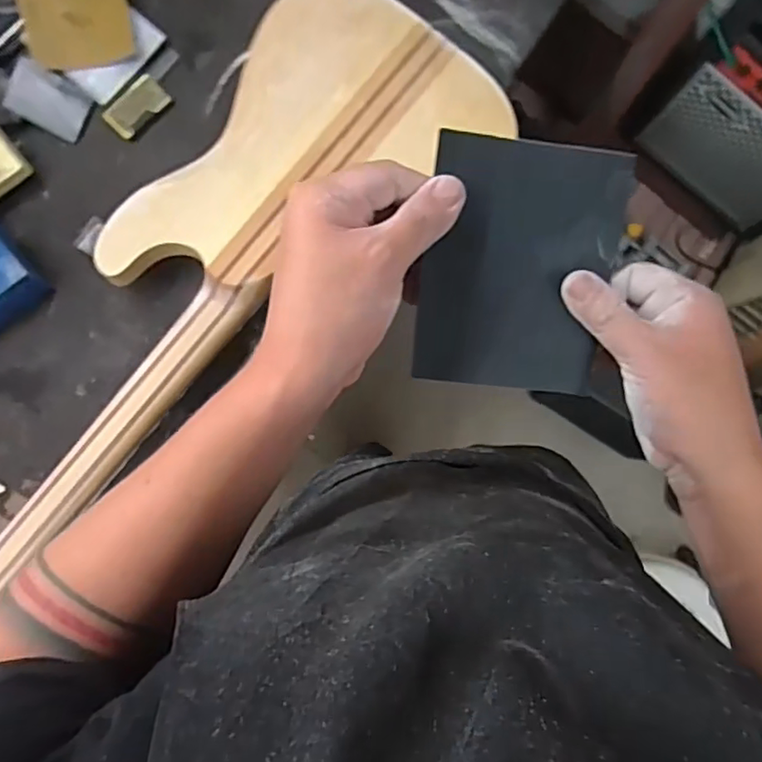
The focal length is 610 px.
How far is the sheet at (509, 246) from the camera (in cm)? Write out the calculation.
Edge pixels: (536, 141), (504, 388)
True span ≈ 14.7 cm
Span in the image = √((536 - 504)² + (388 - 141)²) = 249 px
Depth = focal length · true span / span in the image = 610 · 14.7 / 249 = 36.0 cm
